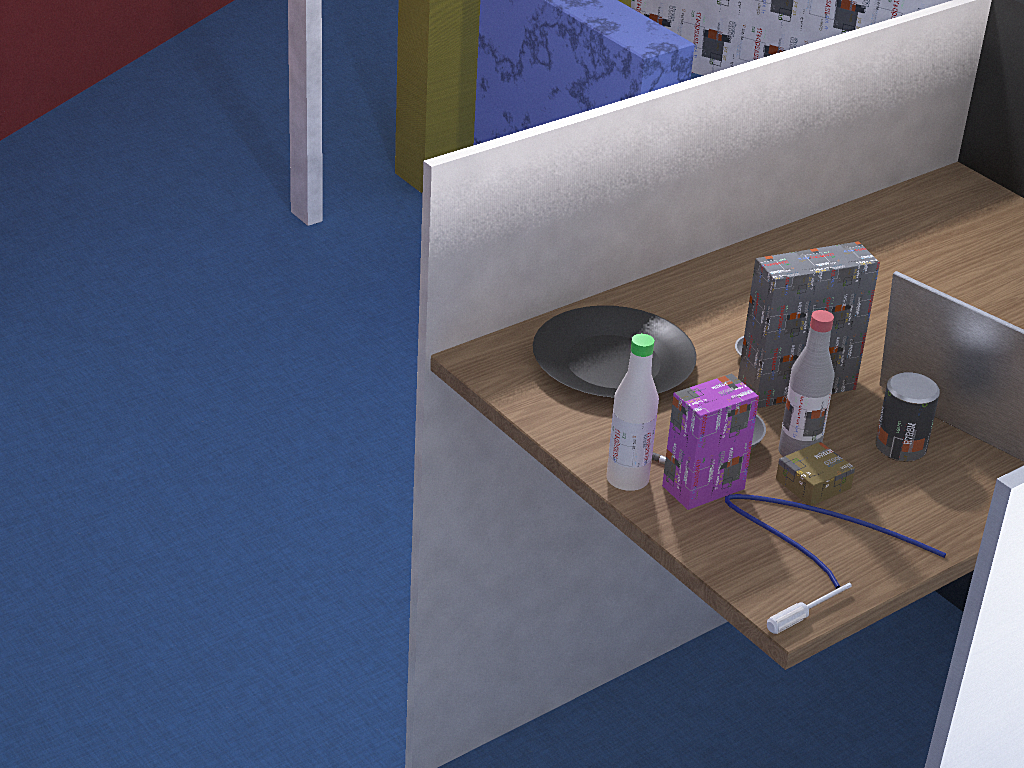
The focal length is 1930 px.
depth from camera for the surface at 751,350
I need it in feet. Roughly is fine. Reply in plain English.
Somewhere near 9 ft.

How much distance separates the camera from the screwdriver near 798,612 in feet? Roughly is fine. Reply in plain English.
About 8 ft from the camera.

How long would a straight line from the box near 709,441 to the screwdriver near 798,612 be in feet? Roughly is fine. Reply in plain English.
Estimated: 1 ft.

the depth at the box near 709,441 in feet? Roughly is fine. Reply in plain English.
Roughly 8 ft.

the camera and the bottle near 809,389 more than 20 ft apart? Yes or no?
No.

